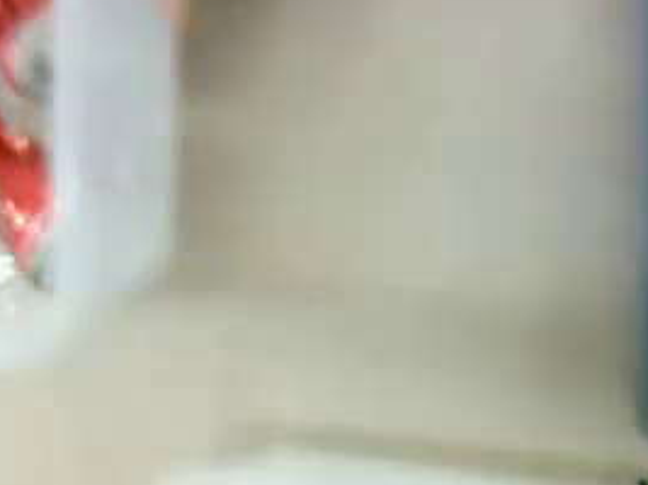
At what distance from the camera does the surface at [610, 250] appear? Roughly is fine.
42 cm
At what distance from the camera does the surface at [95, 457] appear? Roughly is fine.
52 cm
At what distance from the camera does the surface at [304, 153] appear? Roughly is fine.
46 cm
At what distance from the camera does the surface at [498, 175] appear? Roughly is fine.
43 cm
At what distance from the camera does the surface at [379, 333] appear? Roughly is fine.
46 cm
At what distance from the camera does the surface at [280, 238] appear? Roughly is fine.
47 cm
